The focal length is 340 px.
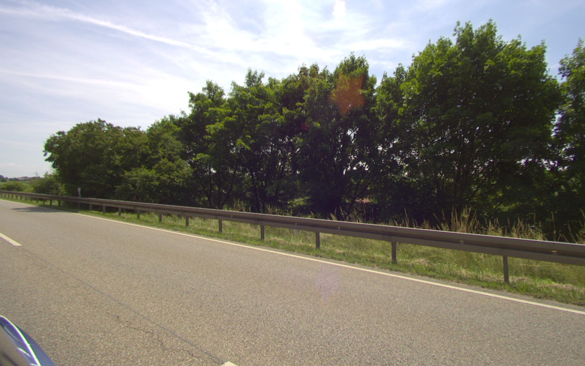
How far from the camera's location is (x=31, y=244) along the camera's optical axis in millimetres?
8314

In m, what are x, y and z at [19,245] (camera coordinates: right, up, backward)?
(-6.38, -1.41, -8.16)

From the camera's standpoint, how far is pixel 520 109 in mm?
13925

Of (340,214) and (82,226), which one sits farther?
(340,214)

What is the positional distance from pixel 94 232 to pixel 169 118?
20097 millimetres

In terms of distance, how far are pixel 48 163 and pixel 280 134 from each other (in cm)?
1516

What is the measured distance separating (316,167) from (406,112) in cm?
561

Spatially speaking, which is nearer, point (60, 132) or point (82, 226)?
point (82, 226)

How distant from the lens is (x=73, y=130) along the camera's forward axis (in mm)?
21698

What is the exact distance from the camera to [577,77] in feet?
38.3

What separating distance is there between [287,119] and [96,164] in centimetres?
1268

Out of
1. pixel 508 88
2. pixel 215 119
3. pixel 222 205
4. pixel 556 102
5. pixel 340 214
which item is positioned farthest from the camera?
pixel 222 205

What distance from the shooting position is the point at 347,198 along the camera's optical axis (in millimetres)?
24085

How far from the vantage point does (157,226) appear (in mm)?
12618

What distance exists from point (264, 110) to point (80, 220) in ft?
42.9

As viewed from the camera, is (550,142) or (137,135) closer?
(550,142)

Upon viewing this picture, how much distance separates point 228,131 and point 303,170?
6044 millimetres

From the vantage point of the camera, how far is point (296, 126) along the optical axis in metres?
23.7

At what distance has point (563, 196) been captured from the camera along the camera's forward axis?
523 inches

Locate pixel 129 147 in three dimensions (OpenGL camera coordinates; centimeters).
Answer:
(-1002, 212, -2121)

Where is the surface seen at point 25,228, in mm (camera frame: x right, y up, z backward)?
(-9017, -1469, -11791)

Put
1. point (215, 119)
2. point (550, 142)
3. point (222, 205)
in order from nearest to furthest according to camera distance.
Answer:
point (550, 142) → point (215, 119) → point (222, 205)

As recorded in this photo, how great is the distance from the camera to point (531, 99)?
12.8 meters
